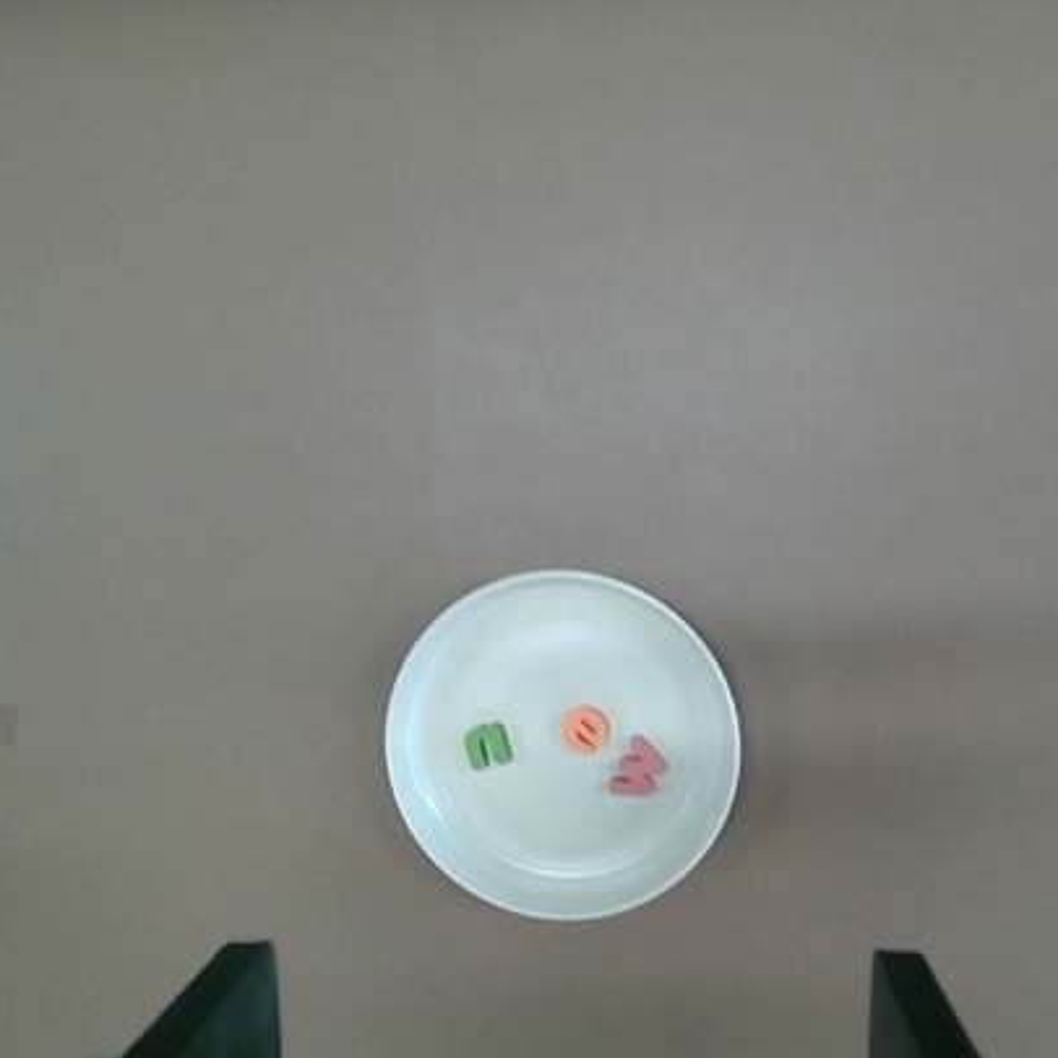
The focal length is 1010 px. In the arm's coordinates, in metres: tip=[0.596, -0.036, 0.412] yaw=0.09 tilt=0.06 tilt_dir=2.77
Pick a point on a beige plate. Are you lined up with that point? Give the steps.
Beige plate: pixel (564, 869)
Going straight down, the gripper lands at: (664, 645)
Error right in the image ≈ -0.060 m
Error up in the image ≈ -0.130 m
Image right, in the arm's axes = (cos(yaw), sin(yaw)) = (cos(0.09), sin(0.09)) = (0.996, 0.090)
Image up, in the arm's axes = (-sin(yaw), cos(yaw)) = (-0.090, 0.996)
Move = error right × image right + error up × image up = -0.060 × (0.996, 0.090) + (-0.130) × (-0.090, 0.996) = (-0.048, -0.135) m
Target = tip + move = (0.596, -0.036) + (-0.048, -0.135) = (0.548, -0.171) m
Length of the move = √((-0.048)² + (-0.135)²) = 0.143 m
Lined up (within 0.02 m)? 0.143 ≥ 0.02, so no
